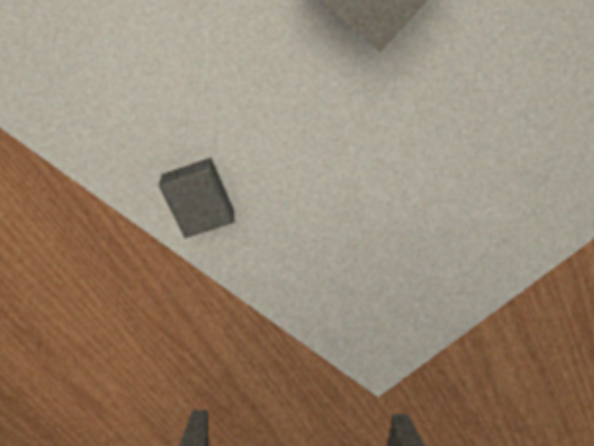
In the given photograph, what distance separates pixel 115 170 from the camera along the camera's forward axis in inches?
12.23

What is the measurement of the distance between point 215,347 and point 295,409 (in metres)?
0.08

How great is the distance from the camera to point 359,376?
405mm

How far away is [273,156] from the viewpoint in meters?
0.32

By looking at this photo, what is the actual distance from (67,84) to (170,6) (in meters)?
0.07

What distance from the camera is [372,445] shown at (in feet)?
1.45

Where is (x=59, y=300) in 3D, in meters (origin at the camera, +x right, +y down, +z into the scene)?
(-0.149, 0.049, 0.353)

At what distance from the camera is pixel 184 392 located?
401mm

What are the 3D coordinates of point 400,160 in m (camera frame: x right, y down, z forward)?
(0.057, -0.035, 0.323)

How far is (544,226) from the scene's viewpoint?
0.35m

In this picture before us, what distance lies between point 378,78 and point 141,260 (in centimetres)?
17.4

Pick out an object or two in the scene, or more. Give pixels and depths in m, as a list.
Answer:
- block (197, 197): 0.305 m

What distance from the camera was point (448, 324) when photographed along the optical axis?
1.269 feet

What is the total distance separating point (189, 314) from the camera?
367mm
